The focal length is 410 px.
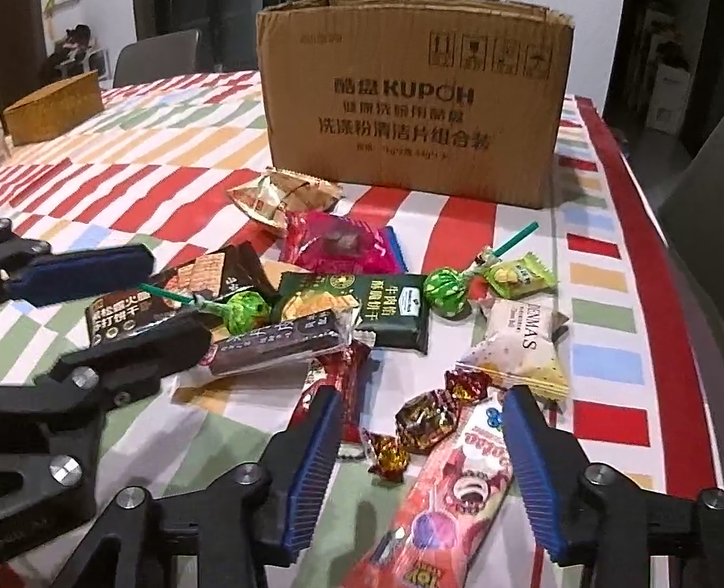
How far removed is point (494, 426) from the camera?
16.1 centimetres

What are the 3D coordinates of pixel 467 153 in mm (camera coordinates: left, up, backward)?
(-76, 104, -286)

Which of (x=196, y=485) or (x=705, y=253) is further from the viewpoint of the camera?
(x=705, y=253)

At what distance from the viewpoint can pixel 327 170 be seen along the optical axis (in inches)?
13.35

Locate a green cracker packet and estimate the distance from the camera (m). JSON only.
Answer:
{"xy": [387, 307], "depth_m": 0.214}

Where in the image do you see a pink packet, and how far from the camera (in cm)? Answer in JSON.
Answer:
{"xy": [340, 243], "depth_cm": 24.3}

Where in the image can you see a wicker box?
(54, 105)

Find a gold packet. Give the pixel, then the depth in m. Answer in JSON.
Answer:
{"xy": [283, 193], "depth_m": 0.267}

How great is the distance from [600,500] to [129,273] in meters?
0.162

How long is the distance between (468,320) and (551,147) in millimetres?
147

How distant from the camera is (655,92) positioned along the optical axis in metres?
2.422

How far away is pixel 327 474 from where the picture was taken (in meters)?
0.099

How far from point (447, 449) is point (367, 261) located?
12.2 centimetres

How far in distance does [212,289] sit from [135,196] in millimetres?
212

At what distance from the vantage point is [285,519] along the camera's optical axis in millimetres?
72

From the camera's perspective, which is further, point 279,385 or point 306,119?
point 306,119

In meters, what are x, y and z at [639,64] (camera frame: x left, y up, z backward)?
(-2.418, 2.095, -2.682)

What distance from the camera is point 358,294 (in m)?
0.224

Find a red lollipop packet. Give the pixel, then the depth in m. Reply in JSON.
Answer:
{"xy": [451, 513], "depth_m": 0.133}

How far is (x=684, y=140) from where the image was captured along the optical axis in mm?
2405

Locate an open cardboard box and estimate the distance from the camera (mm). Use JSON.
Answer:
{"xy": [417, 95], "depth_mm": 266}

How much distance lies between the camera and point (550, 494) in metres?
0.071

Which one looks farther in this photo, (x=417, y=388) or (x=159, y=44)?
(x=159, y=44)
